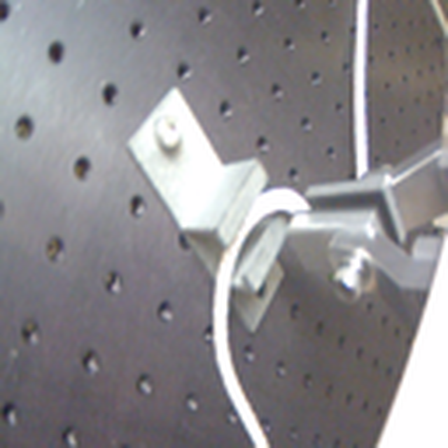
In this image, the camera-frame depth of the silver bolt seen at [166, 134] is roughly 14.2 centimetres.
